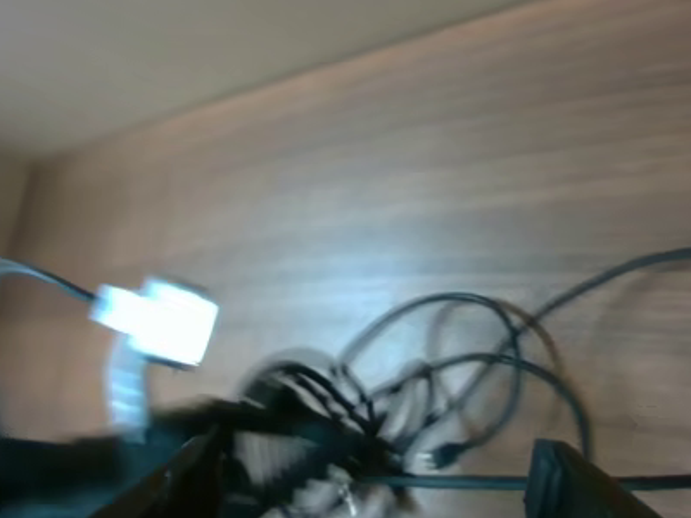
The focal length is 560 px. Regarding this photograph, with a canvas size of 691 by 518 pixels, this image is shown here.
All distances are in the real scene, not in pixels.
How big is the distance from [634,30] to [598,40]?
0.084ft

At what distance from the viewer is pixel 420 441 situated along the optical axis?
0.42m

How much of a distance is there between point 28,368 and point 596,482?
0.90 meters

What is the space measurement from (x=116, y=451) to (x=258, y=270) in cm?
32.2

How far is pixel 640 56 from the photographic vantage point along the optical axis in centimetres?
38.5

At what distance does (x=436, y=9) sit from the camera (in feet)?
1.59

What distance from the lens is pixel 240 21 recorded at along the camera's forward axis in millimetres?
545

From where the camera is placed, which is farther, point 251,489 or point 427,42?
point 427,42

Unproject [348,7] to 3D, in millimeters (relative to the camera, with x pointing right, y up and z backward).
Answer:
(3, 226, -504)

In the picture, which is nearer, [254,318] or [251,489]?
[251,489]

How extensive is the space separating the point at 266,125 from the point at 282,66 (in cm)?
6.5

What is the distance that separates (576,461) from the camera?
8.0cm

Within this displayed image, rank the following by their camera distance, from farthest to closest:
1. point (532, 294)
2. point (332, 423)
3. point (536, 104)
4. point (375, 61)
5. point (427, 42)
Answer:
point (375, 61), point (427, 42), point (536, 104), point (532, 294), point (332, 423)

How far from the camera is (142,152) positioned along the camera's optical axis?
780 millimetres

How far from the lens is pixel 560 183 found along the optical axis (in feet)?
1.31

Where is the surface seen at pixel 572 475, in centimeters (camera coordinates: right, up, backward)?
(3.2, -3.0, -7.6)

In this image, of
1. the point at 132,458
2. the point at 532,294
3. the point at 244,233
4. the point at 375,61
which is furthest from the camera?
the point at 244,233

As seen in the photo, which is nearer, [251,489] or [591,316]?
[251,489]

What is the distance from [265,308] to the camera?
1.821ft

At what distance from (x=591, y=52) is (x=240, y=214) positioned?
1.238ft

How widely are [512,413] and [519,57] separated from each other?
0.919 feet

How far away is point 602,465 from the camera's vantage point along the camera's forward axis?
1.103 feet

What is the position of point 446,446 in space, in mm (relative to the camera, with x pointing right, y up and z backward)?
(74, -137, -403)
